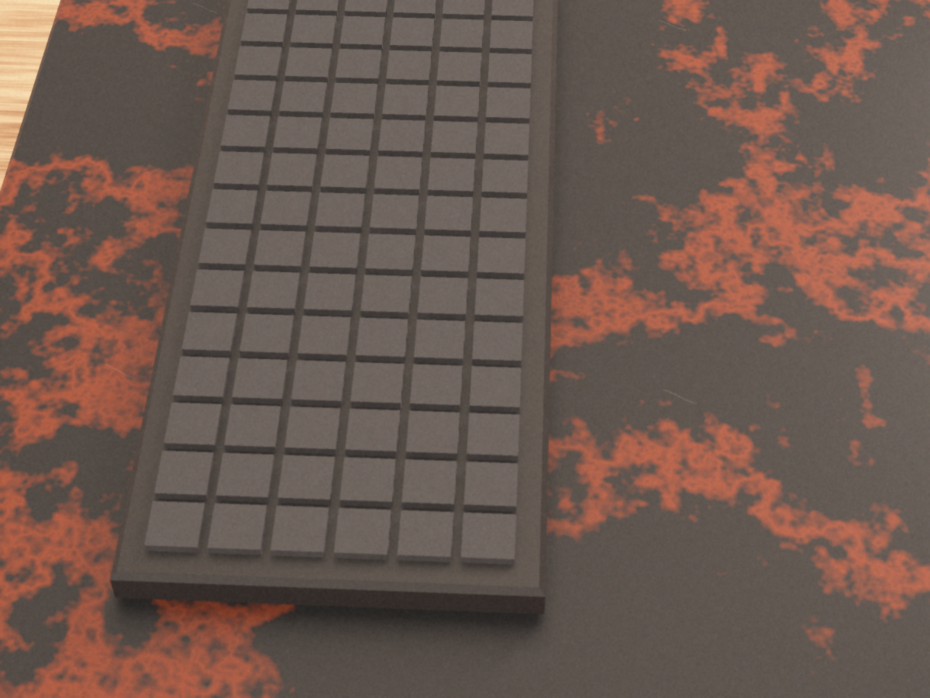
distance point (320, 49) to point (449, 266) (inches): 4.8
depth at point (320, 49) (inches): 26.4
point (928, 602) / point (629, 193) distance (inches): 7.5
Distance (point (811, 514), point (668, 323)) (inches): 3.5
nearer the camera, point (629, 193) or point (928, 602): point (928, 602)
